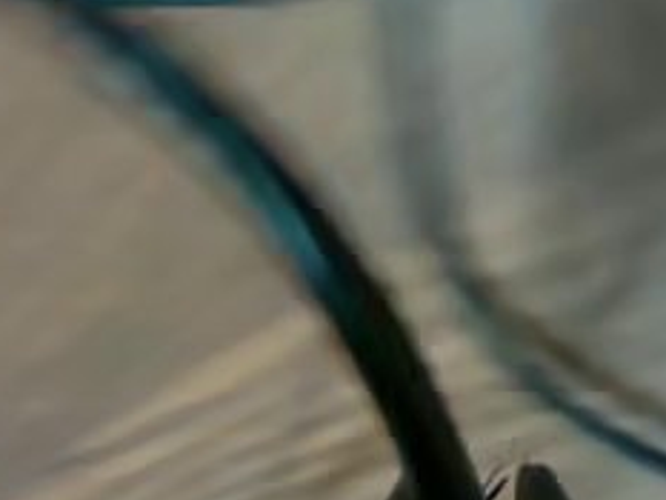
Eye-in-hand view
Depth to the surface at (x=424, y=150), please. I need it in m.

The camera is 0.148 m from the surface at (x=424, y=150).

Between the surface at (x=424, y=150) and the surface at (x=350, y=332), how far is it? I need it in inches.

Just about 1.7 in.

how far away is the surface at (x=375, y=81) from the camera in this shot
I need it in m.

I'd say 0.145 m.

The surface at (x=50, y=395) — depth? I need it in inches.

Approximately 8.7 in.

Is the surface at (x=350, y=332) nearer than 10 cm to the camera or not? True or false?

False

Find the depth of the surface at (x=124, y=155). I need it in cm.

The camera is 17.5 cm from the surface at (x=124, y=155).

